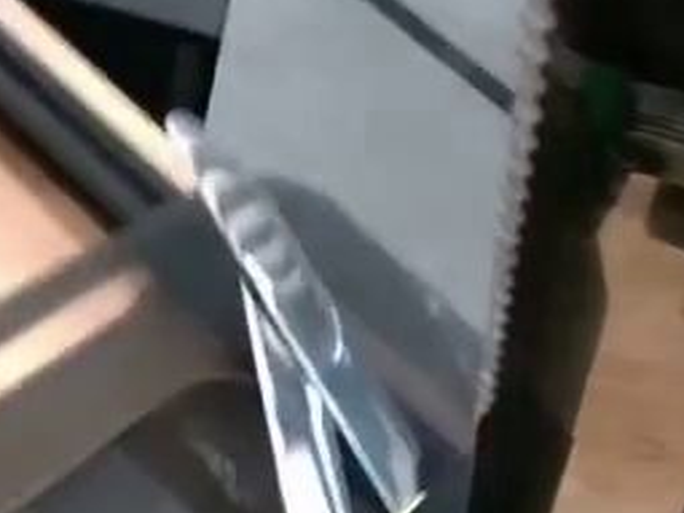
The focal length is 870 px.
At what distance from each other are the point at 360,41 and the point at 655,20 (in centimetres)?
187.9

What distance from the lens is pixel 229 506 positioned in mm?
255

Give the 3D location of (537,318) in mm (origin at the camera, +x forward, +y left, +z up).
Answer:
(53, -12, -4)

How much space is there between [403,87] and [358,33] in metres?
0.160

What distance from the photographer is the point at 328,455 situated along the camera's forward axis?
0.667 ft

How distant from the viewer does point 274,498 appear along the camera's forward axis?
0.260m

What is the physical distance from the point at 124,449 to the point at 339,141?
144.3 cm

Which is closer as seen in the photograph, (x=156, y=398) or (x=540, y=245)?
(x=540, y=245)

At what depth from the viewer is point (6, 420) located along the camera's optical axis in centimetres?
25.5

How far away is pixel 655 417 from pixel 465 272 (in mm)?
1525

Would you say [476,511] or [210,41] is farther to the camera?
[210,41]

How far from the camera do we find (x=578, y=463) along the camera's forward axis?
5.9 cm

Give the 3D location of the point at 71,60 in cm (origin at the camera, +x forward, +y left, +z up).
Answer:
(32.8, 9.3, 6.8)

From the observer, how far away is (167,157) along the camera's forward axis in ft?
1.011

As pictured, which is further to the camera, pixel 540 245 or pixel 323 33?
pixel 323 33

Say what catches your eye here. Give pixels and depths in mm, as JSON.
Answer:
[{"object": "knife", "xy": [519, 200], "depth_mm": 50}]

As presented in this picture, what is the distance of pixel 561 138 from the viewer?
46mm

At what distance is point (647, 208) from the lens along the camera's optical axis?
46mm
